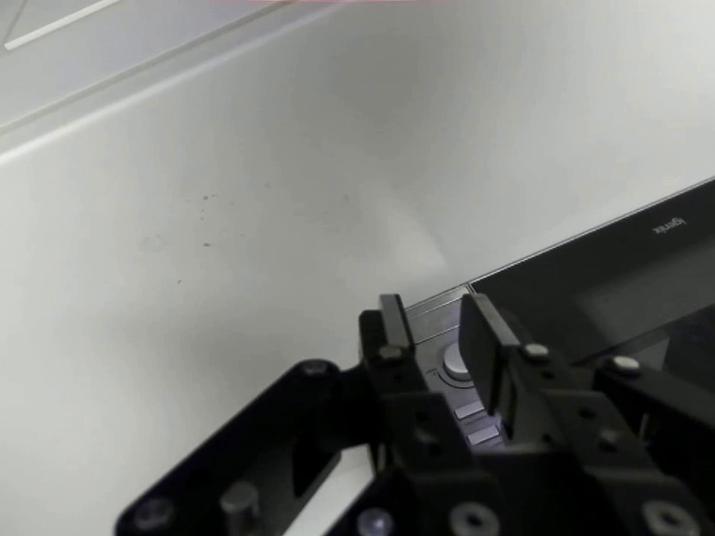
pixel <182, 88> vs pixel <674, 38> nearer: Pixel <182, 88>
measured depth of pixel <556, 190>: 442 mm
pixel <678, 166> observed depth: 468 mm
3D distance between pixel <226, 298> and pixel <182, 88>: 175 mm
far object pixel <77, 176> vs pixel <420, 298>: Pixel <420, 298>
pixel <226, 298> depth estimate: 410 mm
